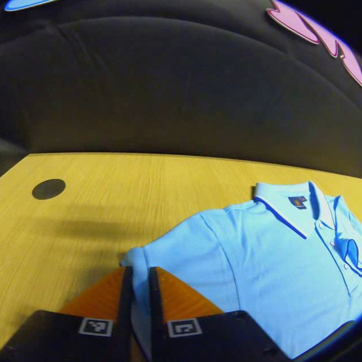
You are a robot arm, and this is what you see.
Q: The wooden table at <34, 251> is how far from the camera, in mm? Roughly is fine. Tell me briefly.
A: 117 millimetres or so.
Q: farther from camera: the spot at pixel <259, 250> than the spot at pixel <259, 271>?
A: yes
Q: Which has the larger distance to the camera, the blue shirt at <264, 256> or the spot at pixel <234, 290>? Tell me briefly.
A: The blue shirt at <264, 256> is farther.
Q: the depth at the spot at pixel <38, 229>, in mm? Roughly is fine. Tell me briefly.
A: I'd estimate 141 millimetres.
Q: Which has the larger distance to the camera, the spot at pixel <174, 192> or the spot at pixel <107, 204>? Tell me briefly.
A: The spot at pixel <174, 192> is deeper.
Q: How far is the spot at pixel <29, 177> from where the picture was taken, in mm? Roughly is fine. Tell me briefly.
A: The camera is 217 millimetres from the spot at pixel <29, 177>.
